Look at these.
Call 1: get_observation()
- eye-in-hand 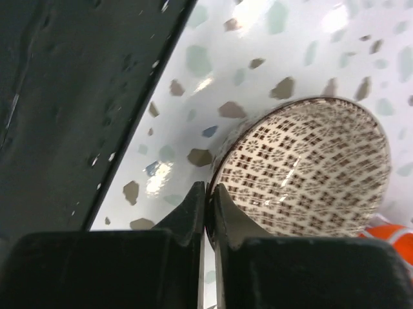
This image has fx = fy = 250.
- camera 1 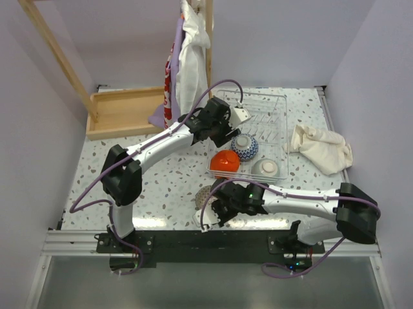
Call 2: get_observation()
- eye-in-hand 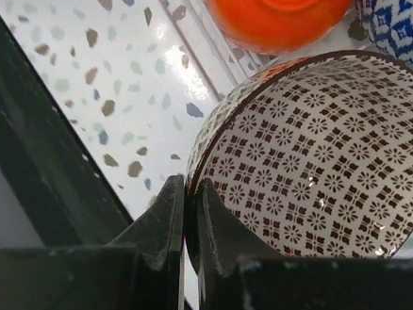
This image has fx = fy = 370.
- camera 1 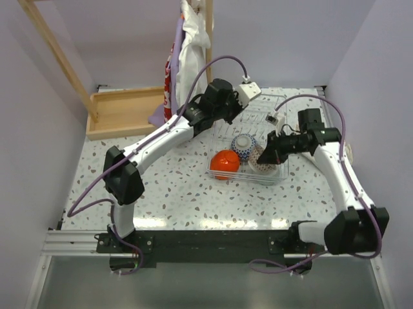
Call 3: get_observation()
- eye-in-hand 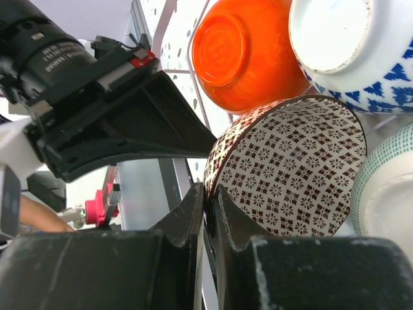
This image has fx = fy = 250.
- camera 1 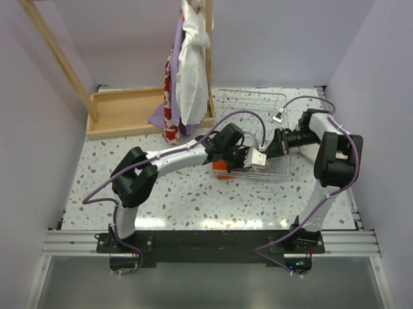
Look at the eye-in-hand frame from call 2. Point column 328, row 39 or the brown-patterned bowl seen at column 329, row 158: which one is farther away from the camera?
Point column 328, row 39 sits farther back.
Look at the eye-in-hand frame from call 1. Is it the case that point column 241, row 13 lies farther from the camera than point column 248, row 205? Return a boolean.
false
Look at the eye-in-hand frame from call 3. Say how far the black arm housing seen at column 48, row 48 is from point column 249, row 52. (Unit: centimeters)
Close to 13.5 cm.
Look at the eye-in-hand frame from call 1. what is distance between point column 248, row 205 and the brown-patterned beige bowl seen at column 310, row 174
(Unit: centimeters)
Somewhere around 5.0 cm.
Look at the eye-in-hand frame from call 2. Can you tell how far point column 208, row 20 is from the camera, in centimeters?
It's 34.1 cm away.
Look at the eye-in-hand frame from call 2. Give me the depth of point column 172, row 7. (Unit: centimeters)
35.2 cm or so.
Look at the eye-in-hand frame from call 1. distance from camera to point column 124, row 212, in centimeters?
Its depth is about 18.9 cm.
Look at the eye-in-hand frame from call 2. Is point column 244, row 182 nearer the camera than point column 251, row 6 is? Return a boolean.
true
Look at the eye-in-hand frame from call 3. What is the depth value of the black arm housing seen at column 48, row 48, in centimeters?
Depth: 16.4 cm.
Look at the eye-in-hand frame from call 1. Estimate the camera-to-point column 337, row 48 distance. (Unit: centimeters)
I'd estimate 18.1 cm.
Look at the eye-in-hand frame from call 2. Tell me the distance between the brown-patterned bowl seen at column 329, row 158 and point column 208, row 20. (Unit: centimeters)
About 20.7 cm apart.
